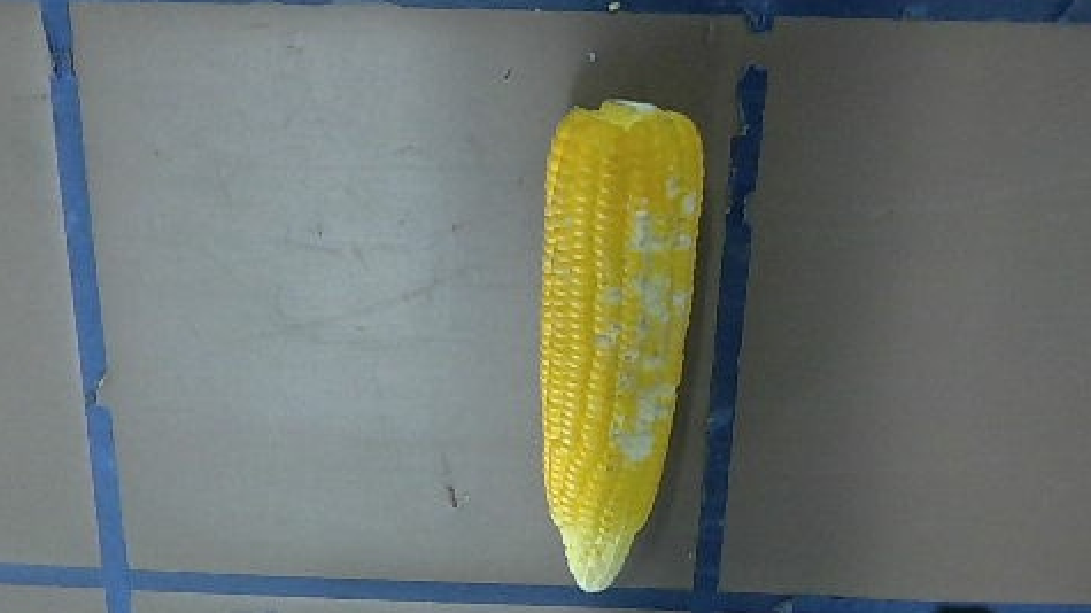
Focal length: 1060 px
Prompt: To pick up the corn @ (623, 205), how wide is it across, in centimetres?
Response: roughly 4.7 cm

